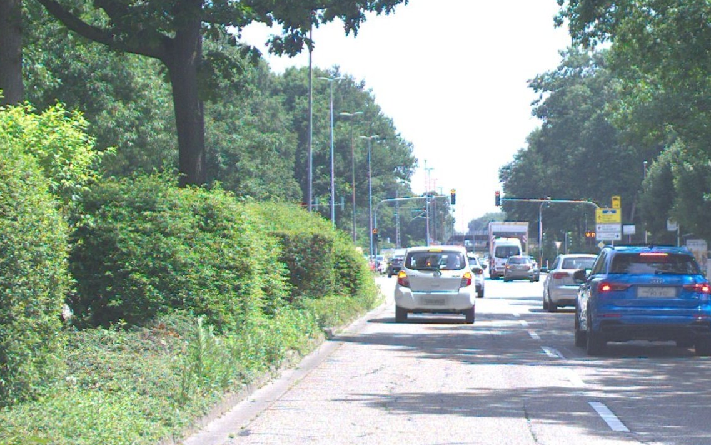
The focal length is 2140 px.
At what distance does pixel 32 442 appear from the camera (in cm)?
1177

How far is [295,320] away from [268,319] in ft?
15.4

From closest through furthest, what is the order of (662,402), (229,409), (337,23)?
(229,409) < (662,402) < (337,23)

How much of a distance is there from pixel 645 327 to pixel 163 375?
12932 millimetres

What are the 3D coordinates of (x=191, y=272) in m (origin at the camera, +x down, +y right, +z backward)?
(0.62, -2.05, -26.82)

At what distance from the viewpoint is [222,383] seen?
18573 millimetres

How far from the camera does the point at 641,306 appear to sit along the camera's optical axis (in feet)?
96.4

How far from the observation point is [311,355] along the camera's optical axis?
2691cm

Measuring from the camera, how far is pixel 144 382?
17.3 metres

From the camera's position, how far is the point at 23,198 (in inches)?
507

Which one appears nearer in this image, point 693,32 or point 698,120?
point 693,32

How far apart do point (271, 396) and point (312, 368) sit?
465 cm

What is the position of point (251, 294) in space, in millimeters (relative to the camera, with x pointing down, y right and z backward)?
(926, -1346, -27739)

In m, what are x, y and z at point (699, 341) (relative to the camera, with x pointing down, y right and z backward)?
(1.63, 4.75, -29.39)

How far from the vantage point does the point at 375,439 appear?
17.0 m

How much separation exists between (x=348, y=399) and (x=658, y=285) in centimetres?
899

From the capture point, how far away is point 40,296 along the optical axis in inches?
513

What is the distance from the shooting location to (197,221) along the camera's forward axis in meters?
27.2

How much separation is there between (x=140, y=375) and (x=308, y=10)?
63.4ft

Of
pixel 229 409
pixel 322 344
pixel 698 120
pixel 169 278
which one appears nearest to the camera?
pixel 229 409

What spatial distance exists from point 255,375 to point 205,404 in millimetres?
4147

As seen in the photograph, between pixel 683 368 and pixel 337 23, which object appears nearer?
pixel 683 368

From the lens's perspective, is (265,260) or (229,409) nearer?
(229,409)
